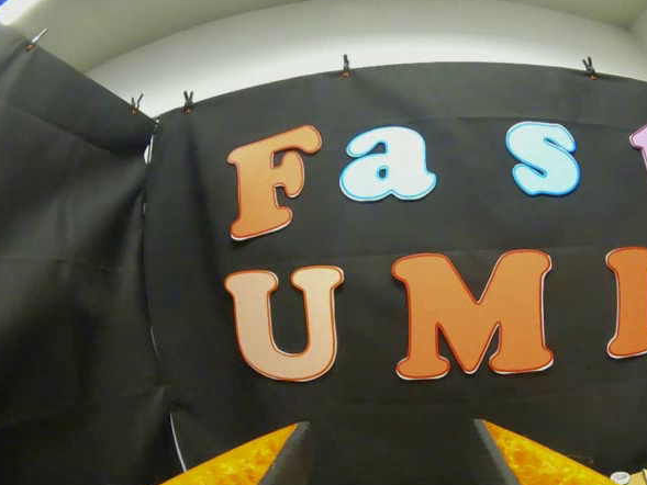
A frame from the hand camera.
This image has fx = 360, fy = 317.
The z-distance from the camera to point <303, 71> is 1.160 m.
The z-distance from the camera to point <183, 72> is 1.232 m.
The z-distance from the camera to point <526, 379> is 0.638 m.
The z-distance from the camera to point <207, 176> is 1.033 m.
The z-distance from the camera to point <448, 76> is 0.888 m.
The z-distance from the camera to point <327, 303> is 0.820 m.
